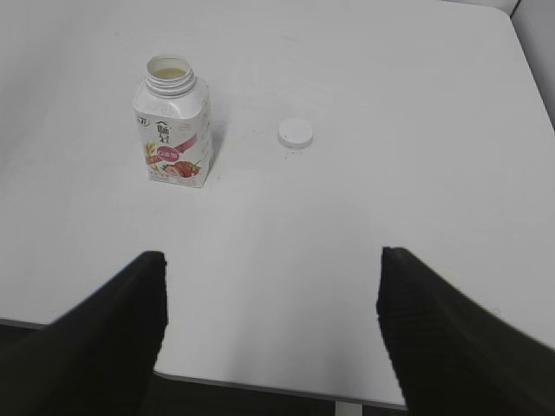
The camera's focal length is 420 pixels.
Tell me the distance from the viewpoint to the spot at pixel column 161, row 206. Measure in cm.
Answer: About 40.6 cm.
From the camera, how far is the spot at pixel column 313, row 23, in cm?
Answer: About 60.3 cm.
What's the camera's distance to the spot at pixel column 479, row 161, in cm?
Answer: About 47.0 cm.
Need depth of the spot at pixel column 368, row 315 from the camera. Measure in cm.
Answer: About 35.7 cm.
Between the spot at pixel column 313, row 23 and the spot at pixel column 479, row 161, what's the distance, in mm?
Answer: About 298 mm.
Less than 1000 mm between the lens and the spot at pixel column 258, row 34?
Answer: Yes.
